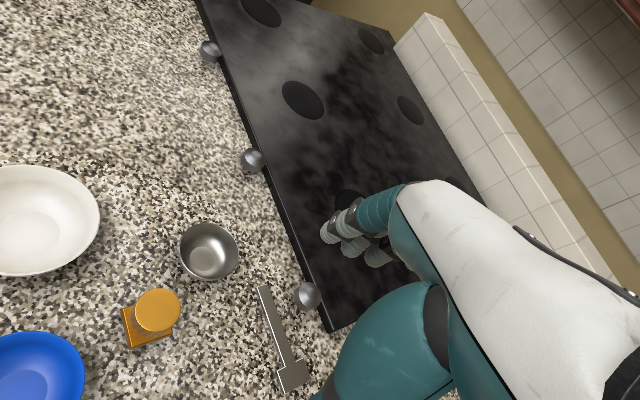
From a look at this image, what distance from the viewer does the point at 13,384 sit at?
37.5 centimetres

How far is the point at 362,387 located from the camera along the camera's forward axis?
101 mm

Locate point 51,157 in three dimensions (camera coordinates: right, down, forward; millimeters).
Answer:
(-380, -60, 509)

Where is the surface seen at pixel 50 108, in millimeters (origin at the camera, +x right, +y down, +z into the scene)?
(-405, -138, 542)

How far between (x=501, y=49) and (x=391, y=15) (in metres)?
0.849

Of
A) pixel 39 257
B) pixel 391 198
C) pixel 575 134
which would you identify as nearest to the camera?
pixel 391 198

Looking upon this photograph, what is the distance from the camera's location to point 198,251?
0.555 meters

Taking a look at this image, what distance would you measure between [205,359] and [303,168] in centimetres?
40.6

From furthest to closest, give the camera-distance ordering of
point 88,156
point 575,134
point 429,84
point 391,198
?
point 575,134 → point 429,84 → point 88,156 → point 391,198

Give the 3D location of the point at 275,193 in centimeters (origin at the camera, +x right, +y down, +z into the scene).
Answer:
(-8.5, -1.2, 68.8)

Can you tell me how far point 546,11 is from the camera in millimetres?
1791

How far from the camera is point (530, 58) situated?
1865 millimetres

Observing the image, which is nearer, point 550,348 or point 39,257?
point 550,348

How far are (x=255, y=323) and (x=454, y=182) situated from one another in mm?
775

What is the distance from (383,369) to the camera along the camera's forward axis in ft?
0.313

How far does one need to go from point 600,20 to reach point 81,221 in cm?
214.6

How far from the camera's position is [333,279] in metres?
0.658

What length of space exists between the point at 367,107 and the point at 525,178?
1.655 feet

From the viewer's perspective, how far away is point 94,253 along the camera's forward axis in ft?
1.578

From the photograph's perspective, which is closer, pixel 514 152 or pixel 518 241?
pixel 518 241

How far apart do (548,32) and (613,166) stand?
72.5 centimetres

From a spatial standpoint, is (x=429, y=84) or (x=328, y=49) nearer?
(x=328, y=49)

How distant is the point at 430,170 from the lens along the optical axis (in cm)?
104.9
